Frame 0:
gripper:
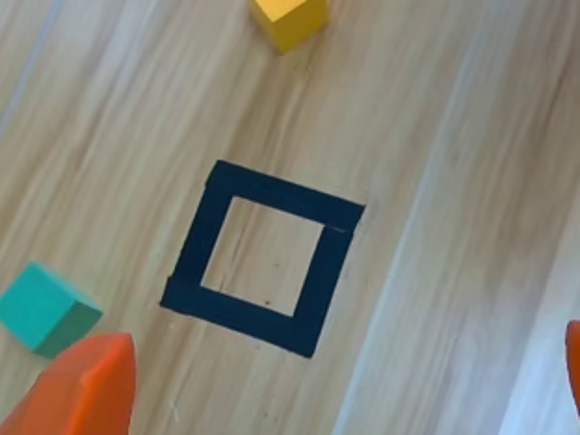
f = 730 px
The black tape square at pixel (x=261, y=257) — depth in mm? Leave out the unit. 463
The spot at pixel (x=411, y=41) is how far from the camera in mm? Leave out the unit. 493
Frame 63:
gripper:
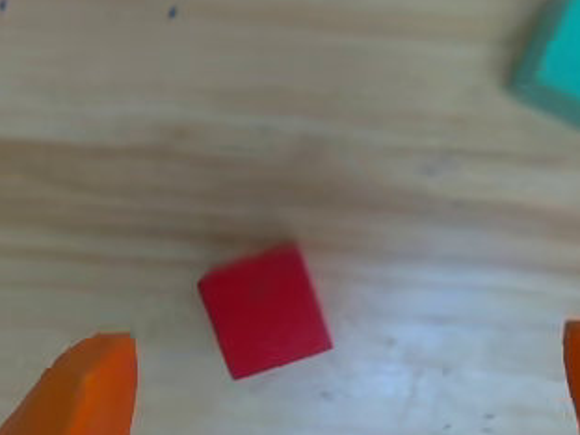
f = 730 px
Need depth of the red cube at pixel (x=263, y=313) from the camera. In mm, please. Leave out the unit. 265
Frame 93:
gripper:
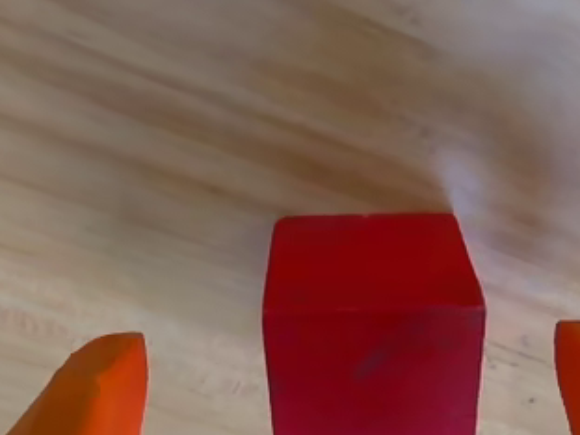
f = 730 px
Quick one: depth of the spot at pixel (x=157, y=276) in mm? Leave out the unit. 173
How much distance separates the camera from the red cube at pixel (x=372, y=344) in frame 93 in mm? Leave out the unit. 129
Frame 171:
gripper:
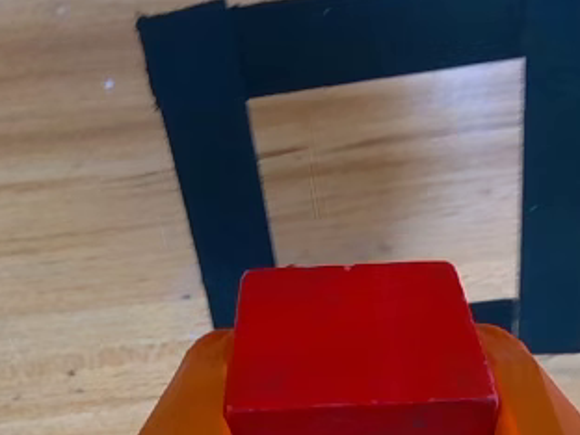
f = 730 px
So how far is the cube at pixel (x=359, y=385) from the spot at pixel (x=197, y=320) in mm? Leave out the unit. 92
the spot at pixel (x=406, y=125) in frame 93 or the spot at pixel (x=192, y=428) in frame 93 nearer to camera spot at pixel (x=406, y=125) in frame 93
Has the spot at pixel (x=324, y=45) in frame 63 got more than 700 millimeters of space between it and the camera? no
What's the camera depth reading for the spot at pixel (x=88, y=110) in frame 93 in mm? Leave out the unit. 157
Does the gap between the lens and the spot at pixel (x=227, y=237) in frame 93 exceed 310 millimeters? no
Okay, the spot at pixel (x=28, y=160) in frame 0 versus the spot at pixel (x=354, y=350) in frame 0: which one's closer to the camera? spot at pixel (x=354, y=350) in frame 0
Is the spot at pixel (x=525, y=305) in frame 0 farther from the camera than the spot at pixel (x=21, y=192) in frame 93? yes
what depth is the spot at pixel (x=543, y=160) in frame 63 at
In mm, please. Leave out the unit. 302
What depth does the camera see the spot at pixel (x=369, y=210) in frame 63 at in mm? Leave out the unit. 305
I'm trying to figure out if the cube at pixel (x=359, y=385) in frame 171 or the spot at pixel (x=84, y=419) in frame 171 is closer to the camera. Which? cube at pixel (x=359, y=385) in frame 171
